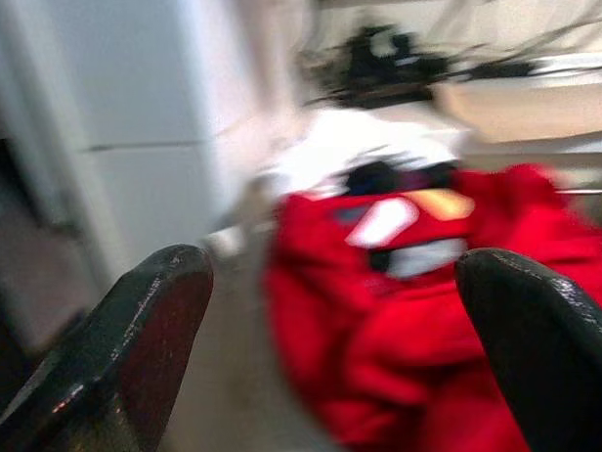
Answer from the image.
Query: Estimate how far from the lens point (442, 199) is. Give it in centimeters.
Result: 32.5cm
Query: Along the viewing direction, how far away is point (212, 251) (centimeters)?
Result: 40.3cm
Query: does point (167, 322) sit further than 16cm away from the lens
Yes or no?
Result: no
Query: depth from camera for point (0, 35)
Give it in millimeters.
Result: 328mm
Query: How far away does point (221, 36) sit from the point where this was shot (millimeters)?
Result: 368mm
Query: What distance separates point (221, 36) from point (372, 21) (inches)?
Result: 25.1in
